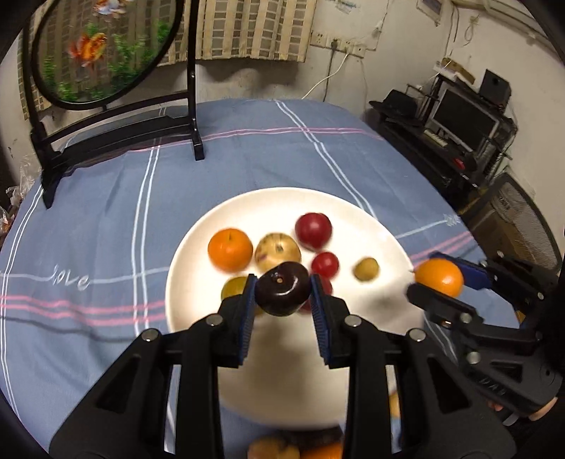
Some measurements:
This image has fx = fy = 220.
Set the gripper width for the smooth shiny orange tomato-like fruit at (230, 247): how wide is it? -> about 1.7 inches
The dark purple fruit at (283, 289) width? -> about 1.2 inches
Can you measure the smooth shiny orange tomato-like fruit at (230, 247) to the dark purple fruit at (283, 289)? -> about 4.1 inches
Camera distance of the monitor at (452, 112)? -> about 35.9 inches
